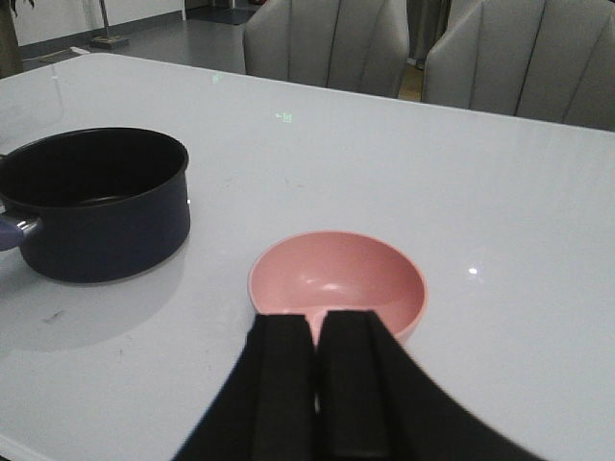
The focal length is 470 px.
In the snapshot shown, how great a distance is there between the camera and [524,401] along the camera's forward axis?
13.39 inches

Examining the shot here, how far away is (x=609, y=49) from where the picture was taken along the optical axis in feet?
3.450

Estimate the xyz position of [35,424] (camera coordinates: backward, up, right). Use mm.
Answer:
(-314, -135, -177)

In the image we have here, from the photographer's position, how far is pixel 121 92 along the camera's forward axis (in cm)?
87.5

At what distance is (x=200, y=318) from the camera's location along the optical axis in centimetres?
39.8

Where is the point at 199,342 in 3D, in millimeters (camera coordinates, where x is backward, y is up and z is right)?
(-377, -98, -84)

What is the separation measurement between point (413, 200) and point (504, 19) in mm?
831

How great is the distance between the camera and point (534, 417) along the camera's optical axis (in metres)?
0.330

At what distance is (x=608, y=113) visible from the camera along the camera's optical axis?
3.460 ft

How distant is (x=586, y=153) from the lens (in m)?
0.706

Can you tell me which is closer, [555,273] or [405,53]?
[555,273]

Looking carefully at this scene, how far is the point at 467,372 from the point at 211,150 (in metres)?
0.461

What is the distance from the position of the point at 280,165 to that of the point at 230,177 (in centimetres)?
7.3

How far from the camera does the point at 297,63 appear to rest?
55.72 inches

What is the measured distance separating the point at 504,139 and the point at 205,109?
19.43 inches

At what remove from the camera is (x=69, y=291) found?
0.422m

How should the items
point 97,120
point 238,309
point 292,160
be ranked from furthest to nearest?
1. point 97,120
2. point 292,160
3. point 238,309

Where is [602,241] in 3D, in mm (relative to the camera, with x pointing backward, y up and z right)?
(-513, -24, 321)

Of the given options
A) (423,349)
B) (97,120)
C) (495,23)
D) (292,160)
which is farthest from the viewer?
(495,23)

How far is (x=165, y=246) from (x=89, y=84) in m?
0.611

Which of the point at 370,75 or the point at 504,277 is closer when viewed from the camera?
the point at 504,277

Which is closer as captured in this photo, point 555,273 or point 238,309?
point 238,309

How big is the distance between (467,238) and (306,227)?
0.174 meters
